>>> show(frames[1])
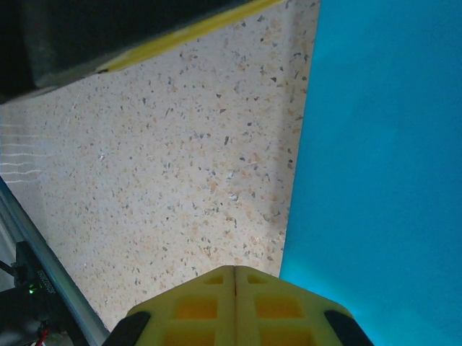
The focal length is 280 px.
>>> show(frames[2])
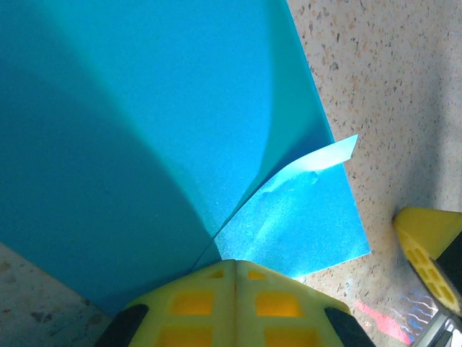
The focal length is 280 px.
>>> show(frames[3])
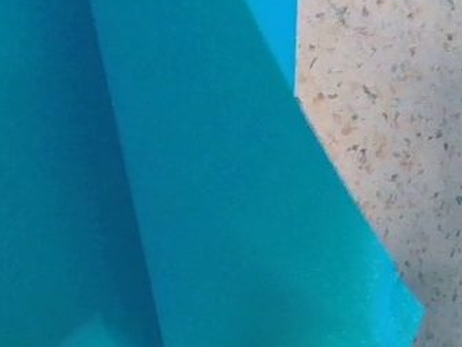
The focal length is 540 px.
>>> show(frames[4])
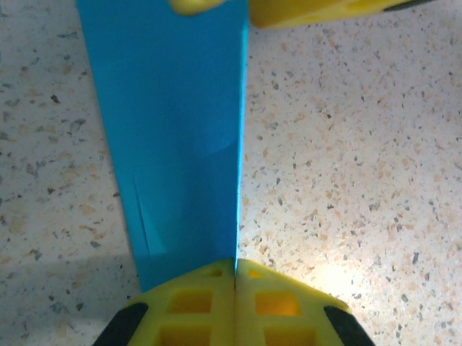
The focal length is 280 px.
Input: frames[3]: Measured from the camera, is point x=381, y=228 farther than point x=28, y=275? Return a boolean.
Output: true
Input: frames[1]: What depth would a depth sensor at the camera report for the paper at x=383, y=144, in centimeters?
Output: 9.1 centimeters
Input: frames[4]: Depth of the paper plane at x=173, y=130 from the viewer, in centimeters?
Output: 10.7 centimeters
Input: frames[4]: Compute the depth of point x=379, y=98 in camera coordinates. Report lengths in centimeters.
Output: 13.5 centimeters
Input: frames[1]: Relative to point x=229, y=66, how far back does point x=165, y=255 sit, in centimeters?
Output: 4.4 centimeters
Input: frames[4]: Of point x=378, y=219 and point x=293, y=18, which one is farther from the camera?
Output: point x=378, y=219
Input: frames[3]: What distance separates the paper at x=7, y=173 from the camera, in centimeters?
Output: 9.6 centimeters
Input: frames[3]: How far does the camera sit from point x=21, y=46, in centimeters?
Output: 9.8 centimeters
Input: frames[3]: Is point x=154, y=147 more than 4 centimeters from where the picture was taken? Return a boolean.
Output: true
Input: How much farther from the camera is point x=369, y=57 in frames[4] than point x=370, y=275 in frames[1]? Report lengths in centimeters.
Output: 4.2 centimeters
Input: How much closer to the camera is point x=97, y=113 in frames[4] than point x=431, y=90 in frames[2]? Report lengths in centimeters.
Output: 11.4 centimeters
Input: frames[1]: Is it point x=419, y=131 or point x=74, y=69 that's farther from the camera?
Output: point x=419, y=131
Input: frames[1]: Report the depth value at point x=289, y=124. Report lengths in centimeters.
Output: 11.3 centimeters
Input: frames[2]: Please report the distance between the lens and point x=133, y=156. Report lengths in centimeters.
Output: 6.7 centimeters
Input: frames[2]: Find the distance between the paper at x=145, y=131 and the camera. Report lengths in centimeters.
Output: 6.8 centimeters
